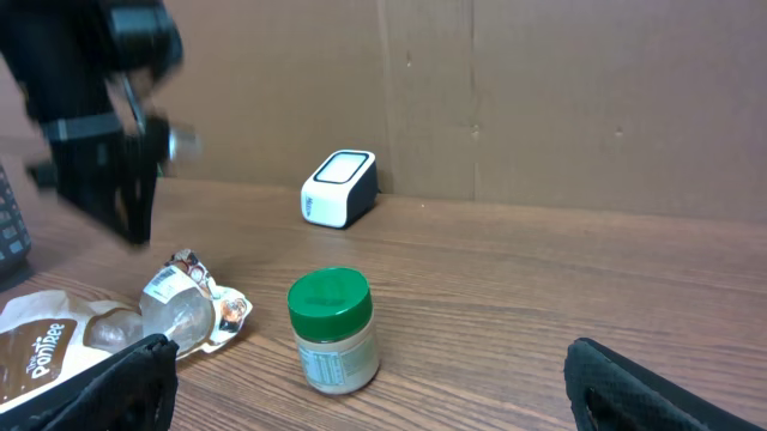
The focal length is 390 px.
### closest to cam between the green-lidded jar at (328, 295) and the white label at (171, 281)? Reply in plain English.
The green-lidded jar sits closer.

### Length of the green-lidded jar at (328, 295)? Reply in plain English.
100 millimetres.

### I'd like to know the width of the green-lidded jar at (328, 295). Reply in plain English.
About 61 millimetres across.

